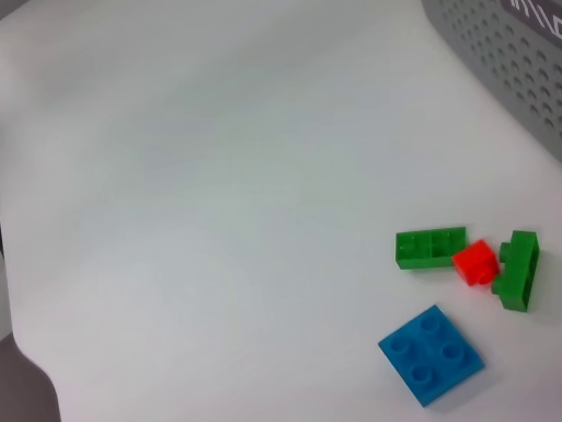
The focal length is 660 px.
(1) how wide one of the blocks is? Spell it out.
Solution: three centimetres
